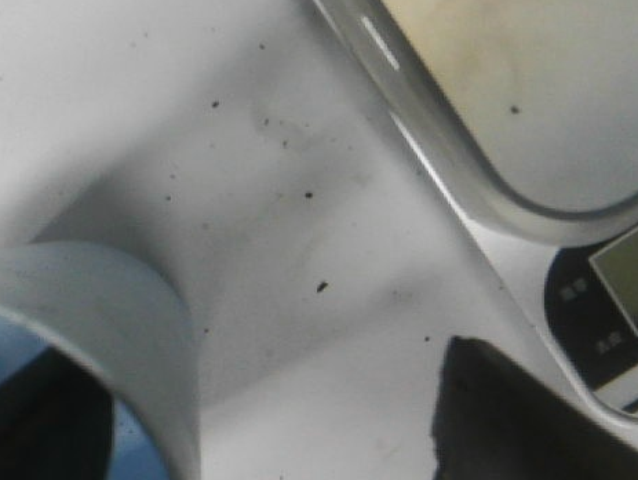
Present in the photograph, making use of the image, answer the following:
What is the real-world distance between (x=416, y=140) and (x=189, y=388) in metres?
0.067

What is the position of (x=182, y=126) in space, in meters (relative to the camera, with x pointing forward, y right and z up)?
(0.157, -0.032, 0.027)

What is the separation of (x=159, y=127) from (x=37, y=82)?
0.097ft

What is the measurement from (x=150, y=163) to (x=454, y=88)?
73mm

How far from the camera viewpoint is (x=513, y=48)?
0.402ft

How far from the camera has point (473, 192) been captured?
0.130 meters

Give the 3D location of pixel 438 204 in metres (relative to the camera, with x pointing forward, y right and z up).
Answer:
(0.162, 0.028, 0.008)

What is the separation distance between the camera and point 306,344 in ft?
0.548

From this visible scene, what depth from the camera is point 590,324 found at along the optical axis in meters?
0.148

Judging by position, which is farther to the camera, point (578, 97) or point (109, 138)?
point (109, 138)

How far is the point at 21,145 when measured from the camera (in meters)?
0.156

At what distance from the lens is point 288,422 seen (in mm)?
170

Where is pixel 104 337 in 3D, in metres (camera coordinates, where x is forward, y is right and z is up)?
(0.092, -0.030, -0.013)

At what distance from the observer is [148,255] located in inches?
6.36

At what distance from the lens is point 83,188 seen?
158 millimetres

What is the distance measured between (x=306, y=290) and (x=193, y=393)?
1.44 inches

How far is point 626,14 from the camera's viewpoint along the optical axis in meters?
0.123

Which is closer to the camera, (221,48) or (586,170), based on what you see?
(586,170)

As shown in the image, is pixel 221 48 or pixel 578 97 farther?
pixel 221 48

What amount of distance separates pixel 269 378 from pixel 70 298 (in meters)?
0.076

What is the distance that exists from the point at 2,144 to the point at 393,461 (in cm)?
12.3
